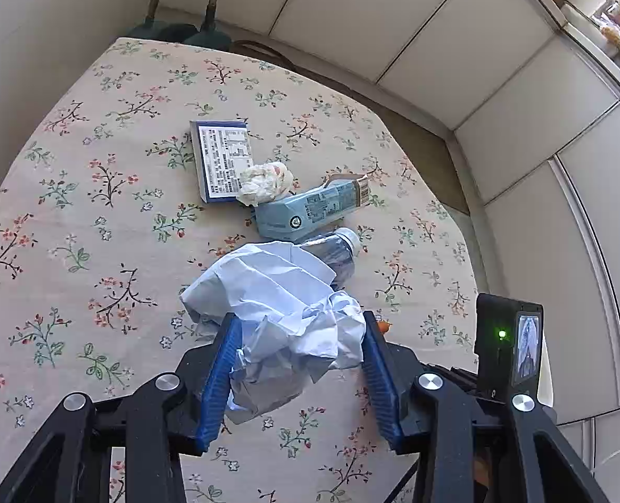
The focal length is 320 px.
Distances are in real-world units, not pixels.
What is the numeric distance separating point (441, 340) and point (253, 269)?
0.322m

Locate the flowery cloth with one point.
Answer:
(56, 236)

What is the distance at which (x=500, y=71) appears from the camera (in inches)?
34.94

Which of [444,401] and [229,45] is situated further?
[229,45]

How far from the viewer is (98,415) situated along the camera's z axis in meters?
0.063

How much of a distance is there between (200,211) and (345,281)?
161 mm

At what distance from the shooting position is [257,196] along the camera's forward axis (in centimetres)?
27.1

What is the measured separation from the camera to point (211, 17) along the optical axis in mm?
604

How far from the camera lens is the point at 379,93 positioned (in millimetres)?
1063

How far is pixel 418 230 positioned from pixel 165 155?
342mm

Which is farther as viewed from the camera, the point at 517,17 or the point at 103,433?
the point at 517,17

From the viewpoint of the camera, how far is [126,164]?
0.888 feet

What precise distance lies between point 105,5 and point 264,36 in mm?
539

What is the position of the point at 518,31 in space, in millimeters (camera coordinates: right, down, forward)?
(717, -739, 724)

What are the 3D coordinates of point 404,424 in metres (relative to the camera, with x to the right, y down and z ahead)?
(0.022, 0.041, 0.066)

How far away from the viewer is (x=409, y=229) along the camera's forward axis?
433mm

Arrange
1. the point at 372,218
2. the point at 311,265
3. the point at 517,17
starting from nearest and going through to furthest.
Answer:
the point at 311,265 < the point at 372,218 < the point at 517,17

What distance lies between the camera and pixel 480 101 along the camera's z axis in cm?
102.5
